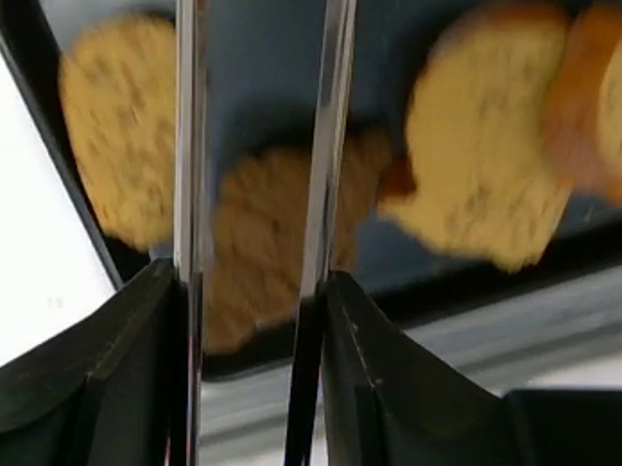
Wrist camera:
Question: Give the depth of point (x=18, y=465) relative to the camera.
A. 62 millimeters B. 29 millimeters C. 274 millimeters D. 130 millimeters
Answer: A

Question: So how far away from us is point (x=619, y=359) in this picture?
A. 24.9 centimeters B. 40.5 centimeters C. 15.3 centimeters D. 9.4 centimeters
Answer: B

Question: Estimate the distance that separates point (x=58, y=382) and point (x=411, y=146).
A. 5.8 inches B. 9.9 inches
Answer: B

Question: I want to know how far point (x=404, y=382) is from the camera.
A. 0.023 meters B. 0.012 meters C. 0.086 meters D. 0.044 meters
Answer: C

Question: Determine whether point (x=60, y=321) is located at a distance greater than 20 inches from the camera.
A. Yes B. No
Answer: B

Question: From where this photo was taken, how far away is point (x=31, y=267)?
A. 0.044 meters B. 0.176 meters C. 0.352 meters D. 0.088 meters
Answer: C

